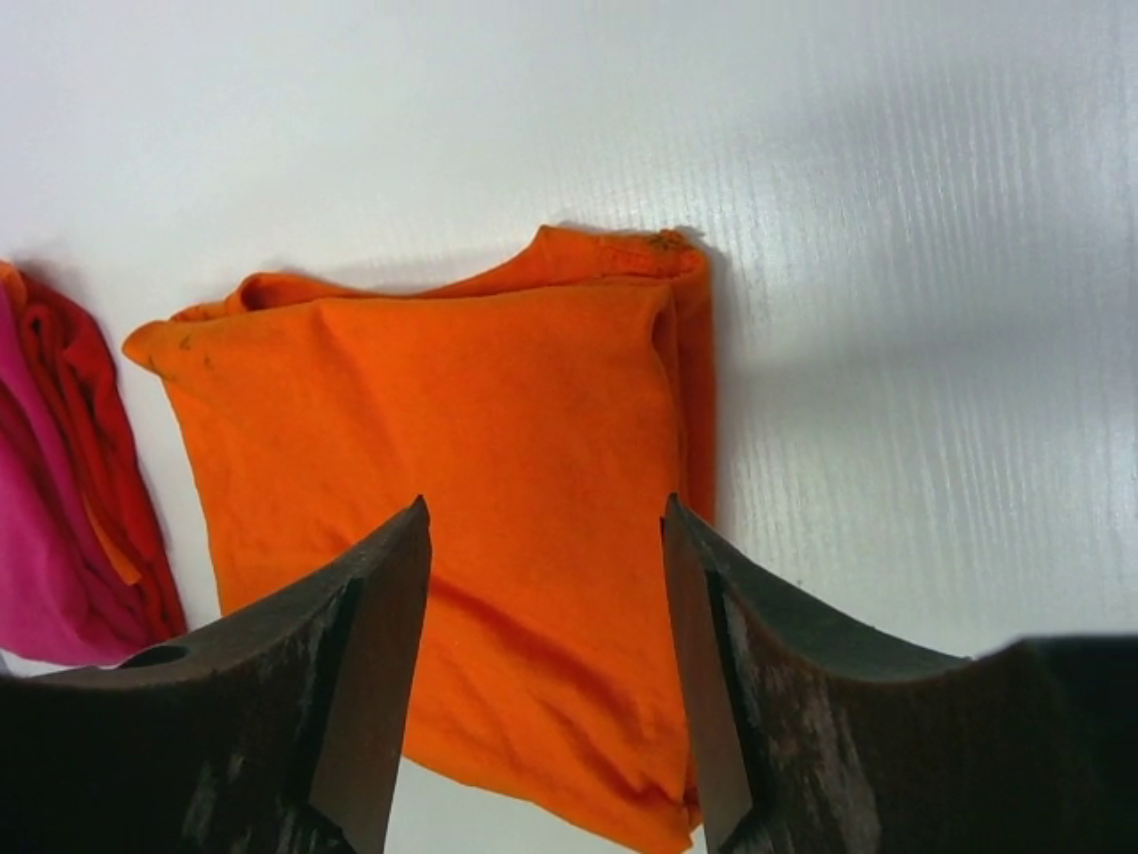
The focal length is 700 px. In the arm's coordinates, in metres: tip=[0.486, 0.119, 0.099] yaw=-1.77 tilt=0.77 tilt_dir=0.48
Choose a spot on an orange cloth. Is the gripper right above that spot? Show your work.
Orange cloth: at (536, 395)
Spot straight below the gripper: (650, 453)
Error right in the picture ≈ -0.035 m
Error up in the picture ≈ 0.012 m
Picture right, in the arm's axes = (cos(yaw), sin(yaw)) = (cos(-1.77), sin(-1.77)) = (-0.198, -0.980)
Picture up, in the arm's axes = (-sin(yaw), cos(yaw)) = (0.980, -0.198)
Move = error right · picture right + error up · picture up = -0.035 · (-0.198, -0.980) + 0.012 · (0.980, -0.198) = (0.019, 0.032) m
New position = tip + move = (0.486, 0.119) + (0.019, 0.032) = (0.505, 0.151) m
Distance to move = √(0.019² + 0.032²) = 0.037 m
Lined up (within 0.02 m)? 0.037 ≥ 0.02, so no
